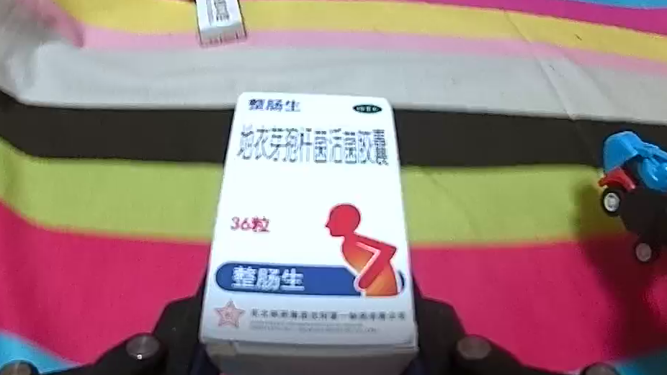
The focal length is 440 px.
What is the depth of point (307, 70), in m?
0.268
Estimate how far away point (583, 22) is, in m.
0.316
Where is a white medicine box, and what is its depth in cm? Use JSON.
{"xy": [309, 232], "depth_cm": 10.3}
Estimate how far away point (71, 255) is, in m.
0.180
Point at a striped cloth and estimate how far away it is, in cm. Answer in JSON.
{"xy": [519, 74], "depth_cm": 26.6}
